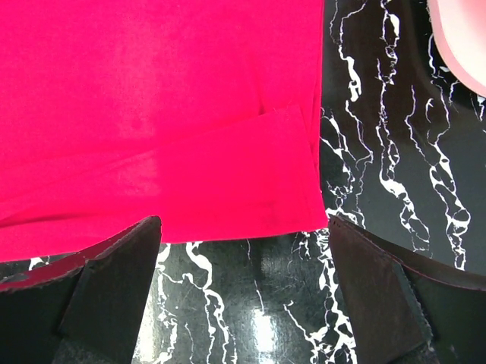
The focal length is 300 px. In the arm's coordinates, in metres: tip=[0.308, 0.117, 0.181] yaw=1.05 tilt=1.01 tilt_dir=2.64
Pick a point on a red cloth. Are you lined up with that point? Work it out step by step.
Red cloth: at (172, 110)
Where the gripper would land if lowered vertically: (250, 225)
Offset right in the image ≈ -0.083 m
Offset up in the image ≈ 0.125 m
Image right, in the arm's axes = (cos(yaw), sin(yaw)) = (cos(1.05), sin(1.05)) = (0.498, 0.867)
Image up, in the arm's axes = (-sin(yaw), cos(yaw)) = (-0.867, 0.498)
Move = offset right * image right + offset up * image up = -0.083 * (0.498, 0.867) + 0.125 * (-0.867, 0.498) = (-0.150, -0.010) m
New position = tip + move = (0.308, 0.117) + (-0.150, -0.010) = (0.158, 0.107) m
Distance to move = sqrt((-0.150)^2 + (-0.010)^2) = 0.150 m
Lined up (within 0.02 m)? 0.150 >= 0.02, so no
